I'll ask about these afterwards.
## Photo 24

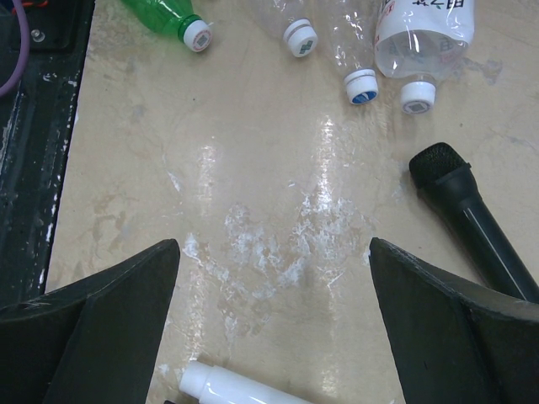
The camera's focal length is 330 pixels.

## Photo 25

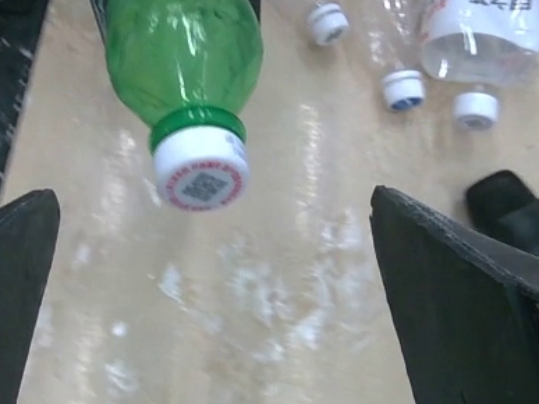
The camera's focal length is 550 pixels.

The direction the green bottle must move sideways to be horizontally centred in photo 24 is right.
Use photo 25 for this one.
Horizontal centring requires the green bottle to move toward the right.
